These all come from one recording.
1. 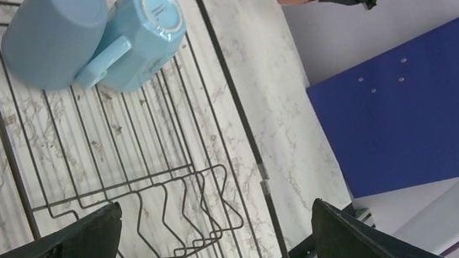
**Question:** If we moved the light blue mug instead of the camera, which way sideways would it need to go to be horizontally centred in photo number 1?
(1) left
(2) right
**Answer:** 2

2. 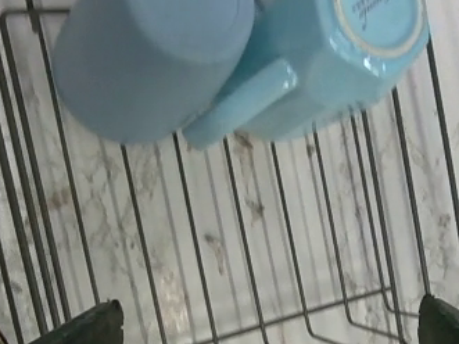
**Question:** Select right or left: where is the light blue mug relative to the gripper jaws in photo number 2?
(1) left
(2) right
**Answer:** 2

